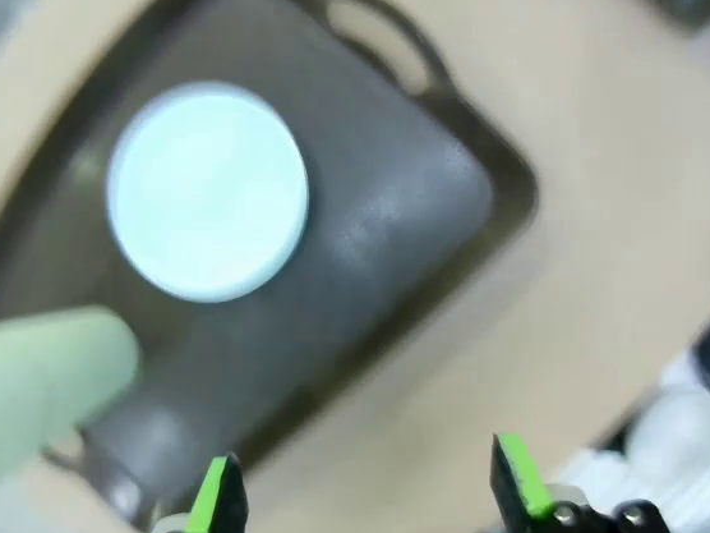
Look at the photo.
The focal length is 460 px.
Operator: Can you tell how far point (299, 350) is from the camera? No need to be exact.
Robot: 30 cm
Operator: Given 60 cm, is point (659, 91) nearer the camera than that? (Y/N)
Robot: Y
Operator: What's the depth of point (147, 301) in this frame? No need to be exact.
Robot: 30 cm
Operator: Point (659, 91) to point (32, 12), how far? No need to be exact.
Robot: 51 cm
Operator: Along the viewing direction, how far away is point (621, 309)? No need to be exact.
Robot: 28 cm
Operator: Measure the straight-line distance from point (299, 350) to point (621, 309). No need to be exact.
Robot: 22 cm
